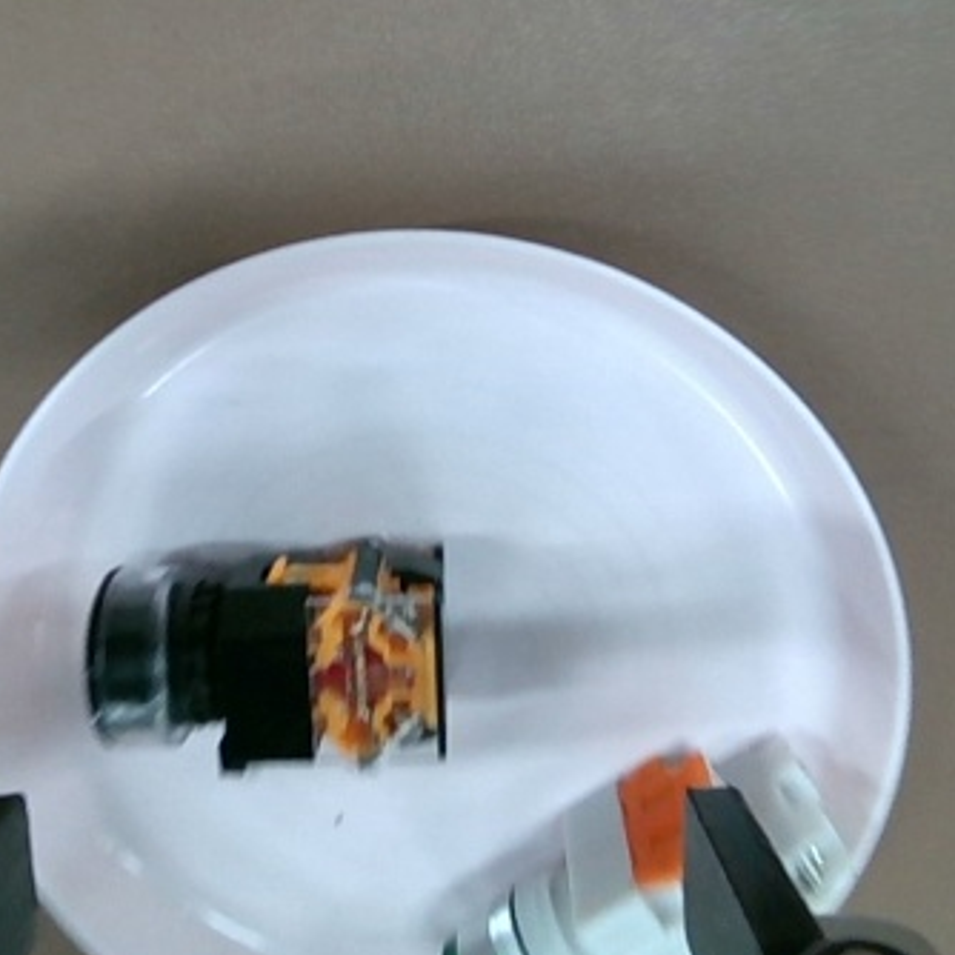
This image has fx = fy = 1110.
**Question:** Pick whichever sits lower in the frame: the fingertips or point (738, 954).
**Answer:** point (738, 954)

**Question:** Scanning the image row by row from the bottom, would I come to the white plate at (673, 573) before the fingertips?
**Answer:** no

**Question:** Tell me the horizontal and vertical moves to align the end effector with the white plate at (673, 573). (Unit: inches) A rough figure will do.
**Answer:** 2 inches right; 1 inch up

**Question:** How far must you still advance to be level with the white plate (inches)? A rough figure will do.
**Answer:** 2 inches

